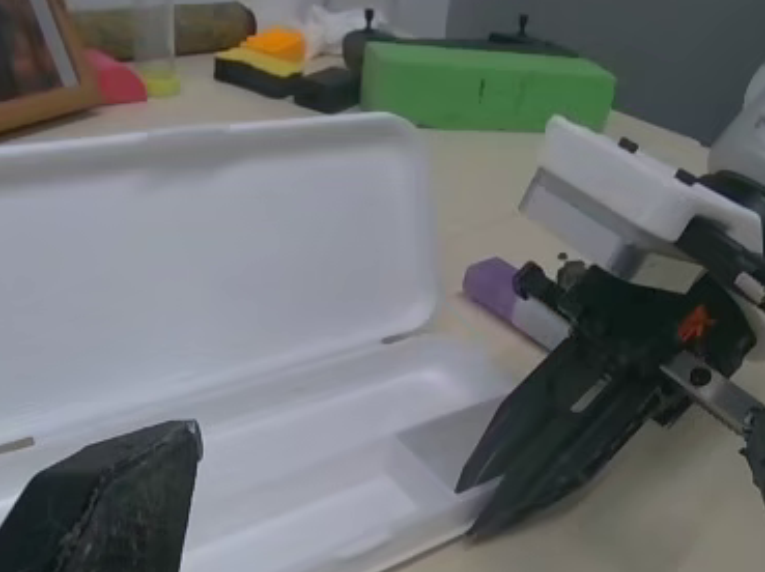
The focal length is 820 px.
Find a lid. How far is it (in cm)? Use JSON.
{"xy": [65, 284], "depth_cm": 26.4}
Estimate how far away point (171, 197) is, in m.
0.279
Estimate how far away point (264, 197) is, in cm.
30.2
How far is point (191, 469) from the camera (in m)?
0.102
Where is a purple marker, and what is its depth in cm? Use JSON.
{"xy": [488, 280], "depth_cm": 39.8}
